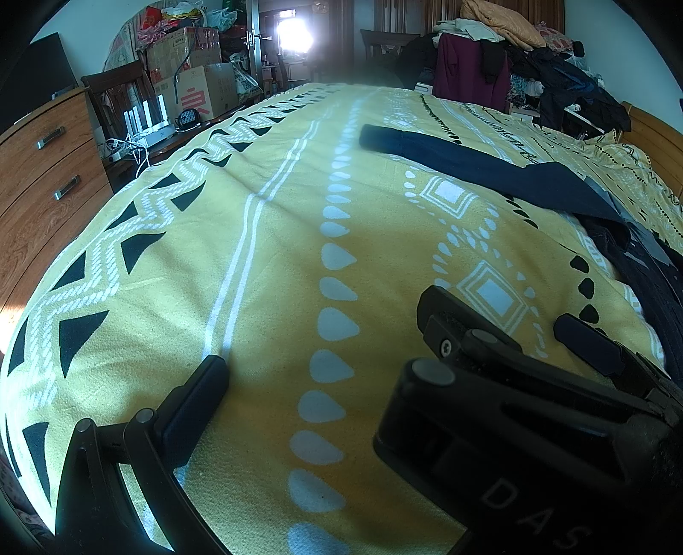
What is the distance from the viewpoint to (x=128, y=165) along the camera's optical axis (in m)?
0.718

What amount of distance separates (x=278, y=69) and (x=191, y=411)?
16.373ft

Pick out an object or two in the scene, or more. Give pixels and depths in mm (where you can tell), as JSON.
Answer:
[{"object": "wooden dresser", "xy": [43, 179]}, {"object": "dark navy garment", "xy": [470, 167], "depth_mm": 257}, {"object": "yellow patterned blanket", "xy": [278, 256], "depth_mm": 148}]

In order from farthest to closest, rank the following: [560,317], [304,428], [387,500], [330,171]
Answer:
[330,171] → [560,317] → [304,428] → [387,500]

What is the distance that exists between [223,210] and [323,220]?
8.2 cm

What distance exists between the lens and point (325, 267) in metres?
0.143

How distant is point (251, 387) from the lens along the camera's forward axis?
10.2 centimetres

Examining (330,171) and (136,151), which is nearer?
(330,171)

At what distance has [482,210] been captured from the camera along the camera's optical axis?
0.585 feet

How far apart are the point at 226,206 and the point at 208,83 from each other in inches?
51.81

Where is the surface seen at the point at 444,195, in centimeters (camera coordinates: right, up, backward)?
(8.7, 7.2, -19.3)

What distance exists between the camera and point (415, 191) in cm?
20.2

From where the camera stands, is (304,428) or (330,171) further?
(330,171)

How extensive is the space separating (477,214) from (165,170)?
1.226ft

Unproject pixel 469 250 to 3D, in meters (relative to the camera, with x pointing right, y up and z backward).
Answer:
(0.086, 0.021, -0.154)

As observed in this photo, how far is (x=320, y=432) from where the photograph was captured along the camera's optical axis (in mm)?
90

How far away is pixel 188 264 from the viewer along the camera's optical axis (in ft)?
0.487

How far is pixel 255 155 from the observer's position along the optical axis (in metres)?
0.284
